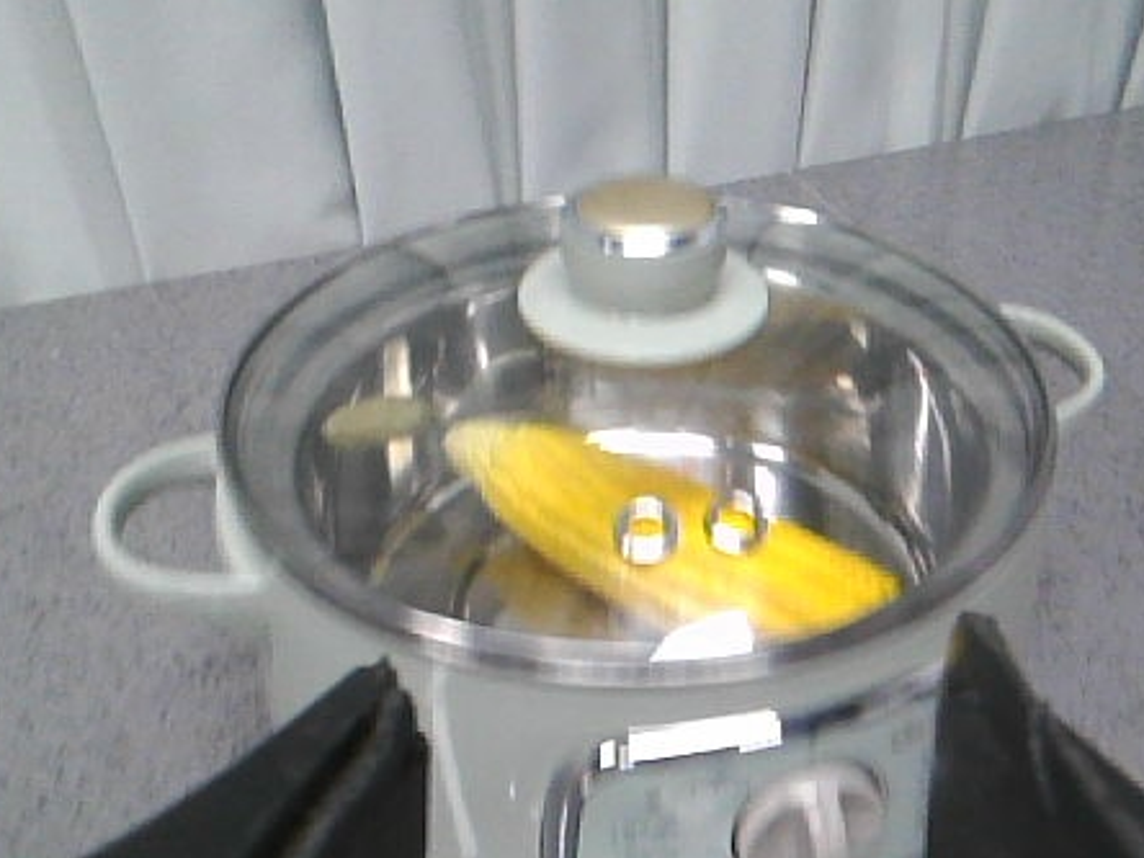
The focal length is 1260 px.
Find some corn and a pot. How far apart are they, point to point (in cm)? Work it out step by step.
Corn: pixel (570, 495), depth ≈ 40.3 cm
Pot: pixel (578, 565), depth ≈ 39.8 cm
Difference in the image plane ≈ 2.2 cm
Depth difference = 40.3 - 39.8 = 0.5 cm
Total distance = sqrt(difference in the image plane^2 + depth difference^2) = sqrt(2.2^2 + 0.5^2) = 2.3 cm
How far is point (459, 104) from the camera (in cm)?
70.0
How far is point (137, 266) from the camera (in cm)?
67.9
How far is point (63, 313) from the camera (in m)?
0.660
